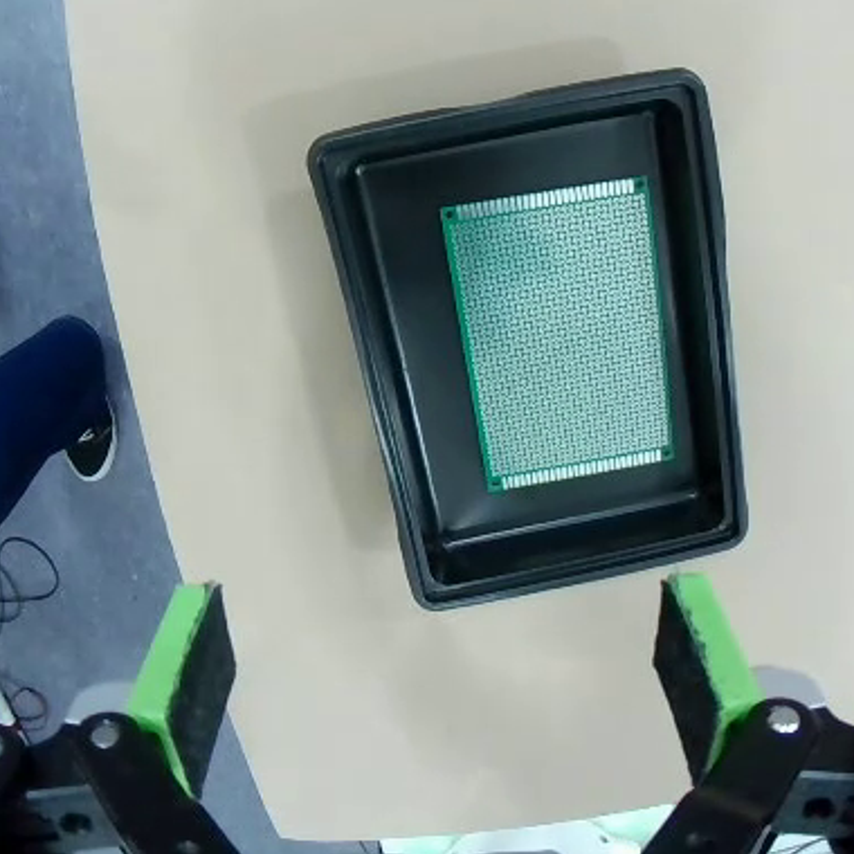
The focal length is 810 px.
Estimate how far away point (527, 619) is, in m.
0.356
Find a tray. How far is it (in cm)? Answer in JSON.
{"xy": [367, 360], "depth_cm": 28.1}
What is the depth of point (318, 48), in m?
0.280
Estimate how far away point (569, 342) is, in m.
0.313
